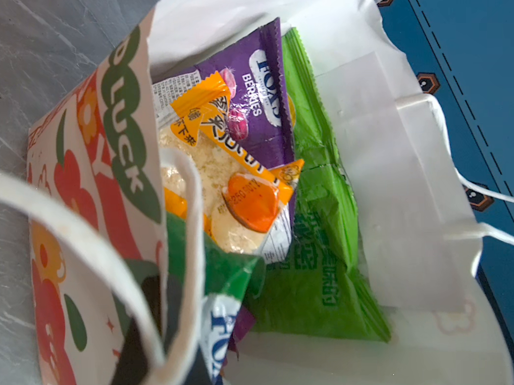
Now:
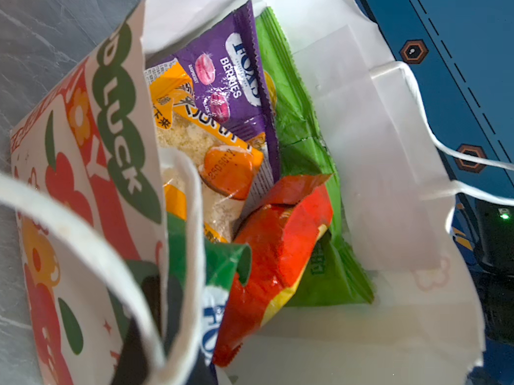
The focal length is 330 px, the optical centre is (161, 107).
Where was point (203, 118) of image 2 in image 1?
[229, 143]
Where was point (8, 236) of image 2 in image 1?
[18, 232]
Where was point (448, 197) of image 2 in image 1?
[475, 240]
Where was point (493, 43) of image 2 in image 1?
[506, 84]
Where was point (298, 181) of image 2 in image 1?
moved
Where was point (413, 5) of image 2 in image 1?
[428, 38]
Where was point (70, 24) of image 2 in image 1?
[93, 27]
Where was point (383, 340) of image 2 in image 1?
[398, 376]
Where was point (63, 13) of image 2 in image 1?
[86, 15]
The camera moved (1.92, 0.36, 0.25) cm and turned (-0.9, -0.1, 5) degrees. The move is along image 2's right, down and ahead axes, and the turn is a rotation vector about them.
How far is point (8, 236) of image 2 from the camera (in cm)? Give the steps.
Same point in image 1: (18, 232)
Lens distortion: small, but non-square pixels can throw off triangulation
Depth ≈ 29.6 cm
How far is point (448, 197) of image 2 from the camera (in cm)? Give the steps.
Same point in image 1: (475, 240)
Lens distortion: small, but non-square pixels can throw off triangulation
Depth ≈ 16.2 cm
